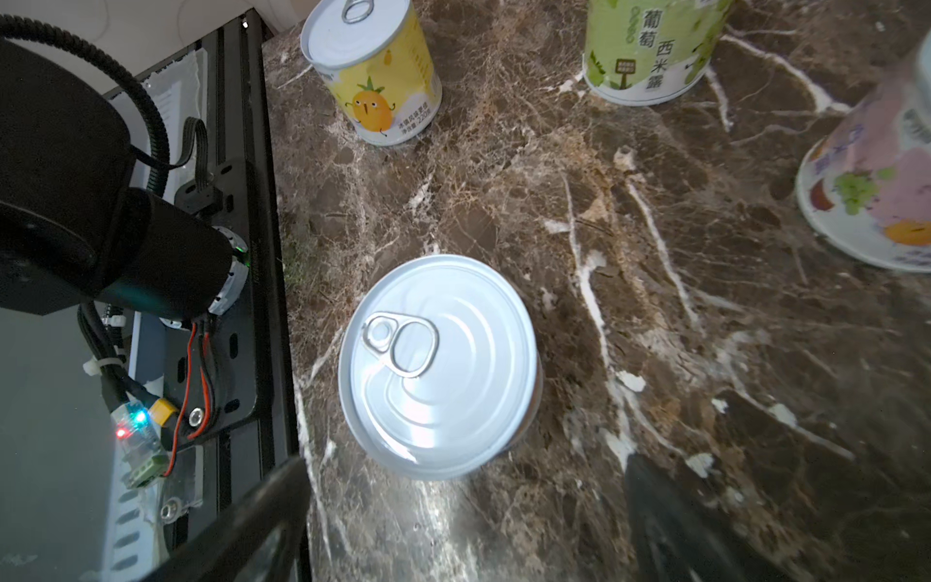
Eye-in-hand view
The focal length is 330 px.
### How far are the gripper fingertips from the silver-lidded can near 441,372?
Close to 32 mm.

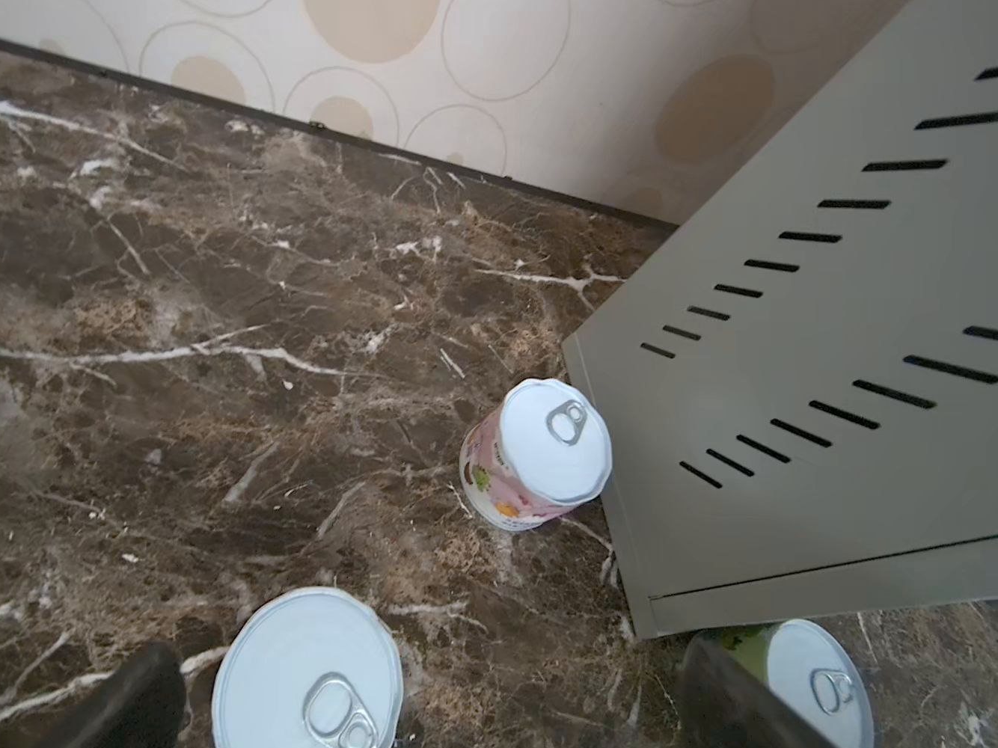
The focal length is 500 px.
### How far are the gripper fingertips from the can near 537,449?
Close to 204 mm.

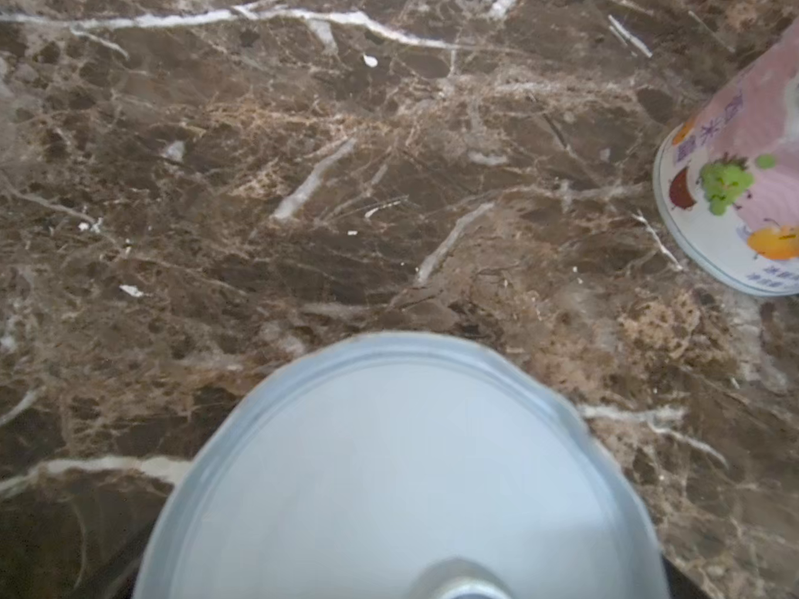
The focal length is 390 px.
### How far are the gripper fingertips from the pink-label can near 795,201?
Close to 142 mm.

